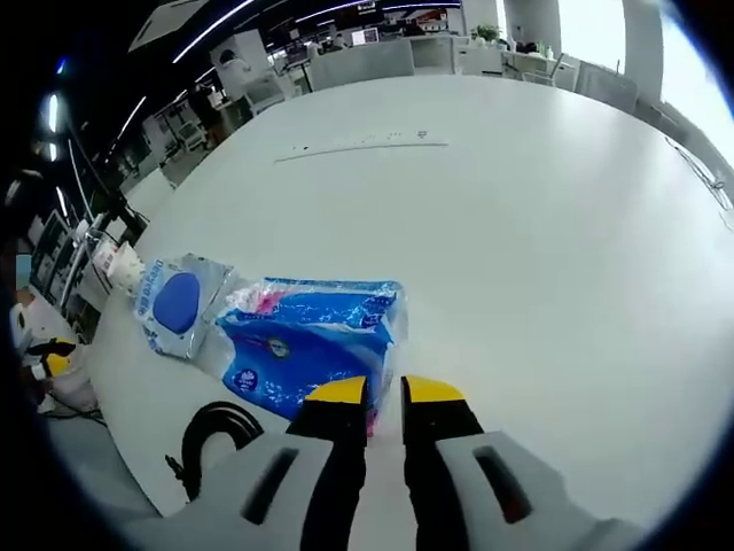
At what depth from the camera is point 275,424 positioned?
6.24 inches

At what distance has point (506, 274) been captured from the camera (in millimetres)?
197

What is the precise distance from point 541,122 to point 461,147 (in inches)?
10.60

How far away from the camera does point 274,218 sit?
0.315 meters

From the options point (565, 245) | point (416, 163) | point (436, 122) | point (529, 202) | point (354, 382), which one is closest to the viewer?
point (354, 382)

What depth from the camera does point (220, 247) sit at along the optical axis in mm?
310

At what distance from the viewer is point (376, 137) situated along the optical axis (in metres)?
0.400

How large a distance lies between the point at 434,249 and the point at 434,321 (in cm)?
7.4

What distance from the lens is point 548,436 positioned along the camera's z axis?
11.2 centimetres

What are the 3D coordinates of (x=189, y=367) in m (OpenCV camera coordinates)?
(-0.220, 0.116, 0.202)

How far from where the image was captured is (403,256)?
9.13 inches

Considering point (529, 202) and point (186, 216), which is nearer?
point (529, 202)

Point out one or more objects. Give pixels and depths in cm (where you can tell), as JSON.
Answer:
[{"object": "wipe pack", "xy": [178, 301], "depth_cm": 22.4}, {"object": "cable", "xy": [218, 437]}, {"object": "tissue pack", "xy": [311, 334]}]

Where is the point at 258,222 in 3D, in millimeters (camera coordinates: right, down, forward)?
(-175, -68, 321)

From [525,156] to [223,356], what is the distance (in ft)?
1.577

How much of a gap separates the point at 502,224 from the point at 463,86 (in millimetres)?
637

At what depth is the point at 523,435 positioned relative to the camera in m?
0.119

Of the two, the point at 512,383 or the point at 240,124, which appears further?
the point at 240,124
